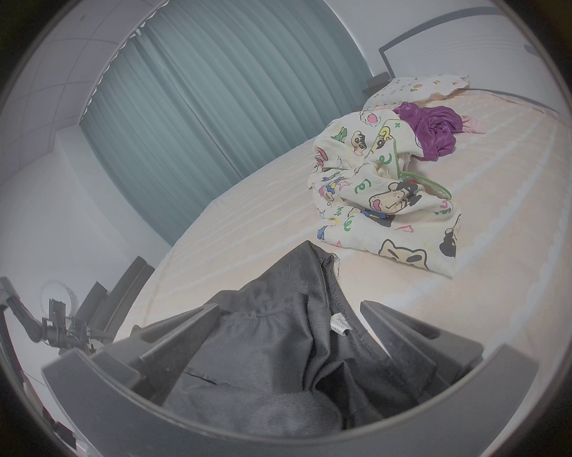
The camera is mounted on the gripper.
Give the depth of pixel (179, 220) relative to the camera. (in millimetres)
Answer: 1847 mm
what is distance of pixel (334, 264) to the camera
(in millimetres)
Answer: 169 mm
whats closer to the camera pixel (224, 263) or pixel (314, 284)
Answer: pixel (314, 284)
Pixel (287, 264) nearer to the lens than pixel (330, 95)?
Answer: yes
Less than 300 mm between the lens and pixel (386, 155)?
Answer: yes
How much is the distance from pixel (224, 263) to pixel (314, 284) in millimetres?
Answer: 235 mm
